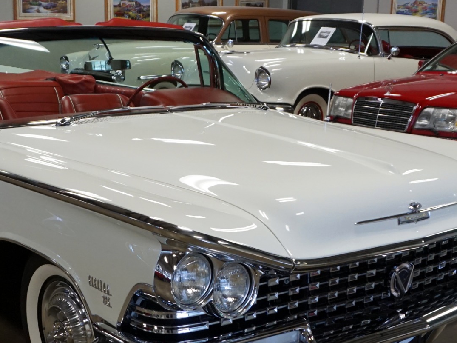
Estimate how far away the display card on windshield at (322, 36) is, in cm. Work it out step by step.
Endpoints: (310, 44), (335, 27)
True size ≈ 33.6 cm
Size in the image = √((335 − 310)² + (44 − 27)²) = 30 px
Focal length ≈ 720 px
Depth = focal length × true size / size in the image = 720 × 33.6 / 30 = 806.4 cm
